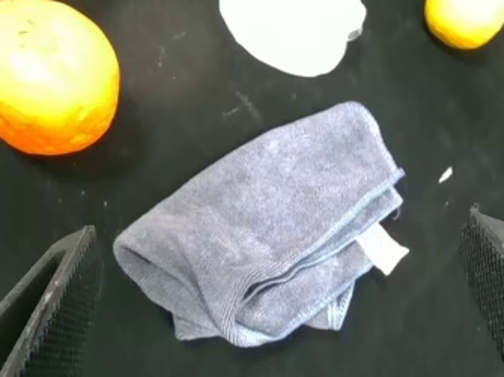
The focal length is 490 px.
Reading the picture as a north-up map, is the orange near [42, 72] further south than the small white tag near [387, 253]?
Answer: No
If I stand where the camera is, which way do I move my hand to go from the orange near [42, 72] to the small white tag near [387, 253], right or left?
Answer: Right
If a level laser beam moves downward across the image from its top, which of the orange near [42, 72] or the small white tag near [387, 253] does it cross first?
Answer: The orange
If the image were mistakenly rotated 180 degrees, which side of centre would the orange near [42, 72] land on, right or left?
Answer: Right
